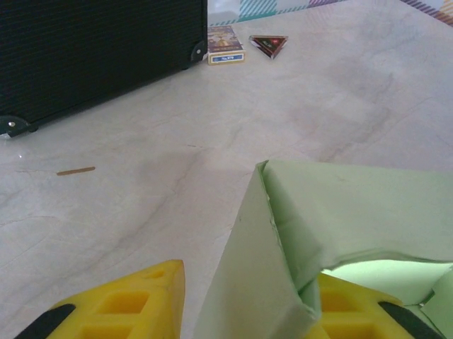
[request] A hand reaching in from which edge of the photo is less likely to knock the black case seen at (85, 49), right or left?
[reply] Right
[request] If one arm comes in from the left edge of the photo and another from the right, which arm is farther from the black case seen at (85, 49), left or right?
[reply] Right
